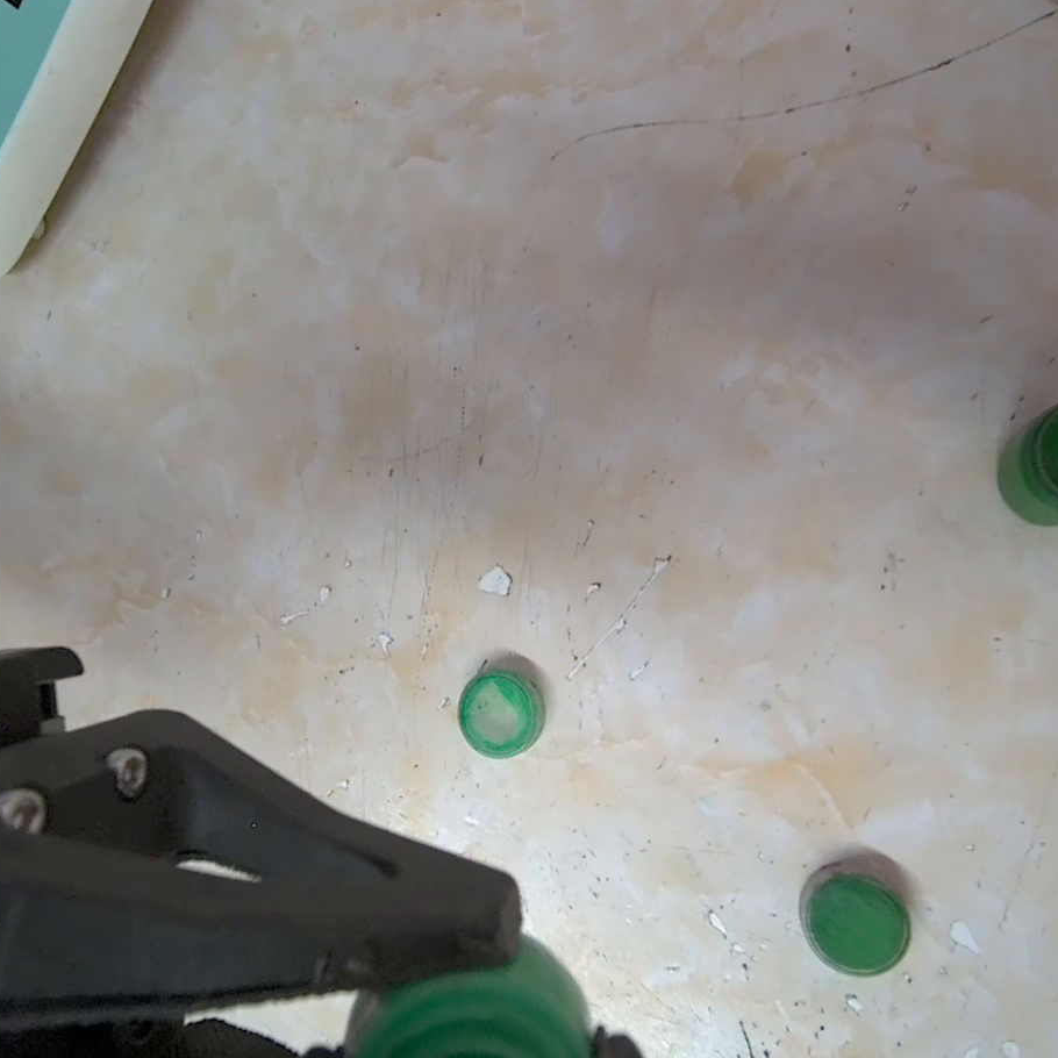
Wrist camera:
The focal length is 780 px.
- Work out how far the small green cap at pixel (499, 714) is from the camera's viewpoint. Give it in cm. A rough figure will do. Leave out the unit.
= 31
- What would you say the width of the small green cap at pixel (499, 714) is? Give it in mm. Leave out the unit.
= 33
